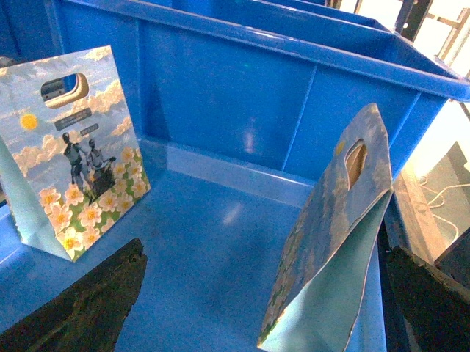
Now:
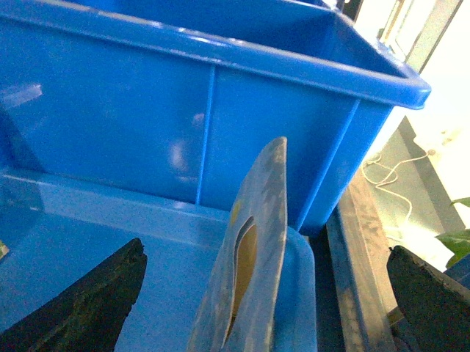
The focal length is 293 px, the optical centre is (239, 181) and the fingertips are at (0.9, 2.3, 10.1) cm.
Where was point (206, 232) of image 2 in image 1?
[288, 192]
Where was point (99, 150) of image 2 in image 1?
[215, 124]
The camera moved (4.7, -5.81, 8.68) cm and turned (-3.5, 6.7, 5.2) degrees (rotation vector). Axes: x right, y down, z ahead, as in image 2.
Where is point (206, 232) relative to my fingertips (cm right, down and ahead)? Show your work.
Match in image 1: (288, 192)
Lens distortion: small
Without the rotation = (288, 192) rotated by (3.5, -6.7, -5.2) degrees = (253, 171)
Shift in y = 171 - 232 = -61 px
Pixels from centre = 171 - 181 = -10 px
Depth = (focal length * move down - pixels from centre * move ahead) / shift = (293 * (-5.81) - (-10) * 8.68) / (-61) = (-1702.33 - (-86.8)) / (-61) = -1615.53 / (-61) = 26.5 cm
Right of the camera = (x - centre x) * depth / focal length = (206 - 239) * 26.5 / 293 = -3.0 cm
Down from the camera = (y - centre y) * depth / focal length = (232 - 181) * 26.5 / 293 = 4.6 cm
From the fingertips = (right, down, depth) - fingertips = (-3.0, 4.6, 26.5) - (0.9, 2.3, 10.1) = (-3.9, 2.3, 16.4) cm
Would the fingertips close on that exact spot? no
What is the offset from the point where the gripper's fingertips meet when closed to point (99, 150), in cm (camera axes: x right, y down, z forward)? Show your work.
Match in image 1: (215, 124)
Lens distortion: small
Without the rotation = (215, 124) rotated by (3.5, -6.7, -5.2) degrees = (173, 108)
Shift in x = 173 - 99 = 74 px
Pixels from centre = 173 - 239 = -66 px
Depth = (focal length * move right - pixels from centre * move ahead) / shift = (293 * 4.7 - (-66) * 8.68) / 74 = (1377.1 - (-572.88)) / 74 = 1949.98 / 74 = 26.4 cm
Right of the camera = (x - centre x) * depth / focal length = (99 - 239) * 26.4 / 293 = -12.6 cm
Down from the camera = (y - centre y) * depth / focal length = (150 - 181) * 26.4 / 293 = -2.8 cm
From the fingertips = (right, down, depth) - fingertips = (-12.6, -2.8, 26.4) - (0.9, 2.3, 10.1) = (-13.5, -5.1, 16.3) cm
Would the fingertips close on that exact spot? no
